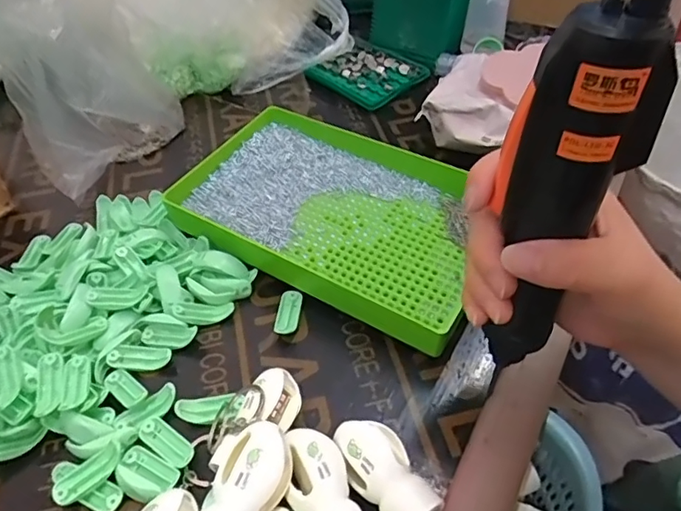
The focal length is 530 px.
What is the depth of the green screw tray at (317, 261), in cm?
41.7
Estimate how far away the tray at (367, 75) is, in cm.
58.4
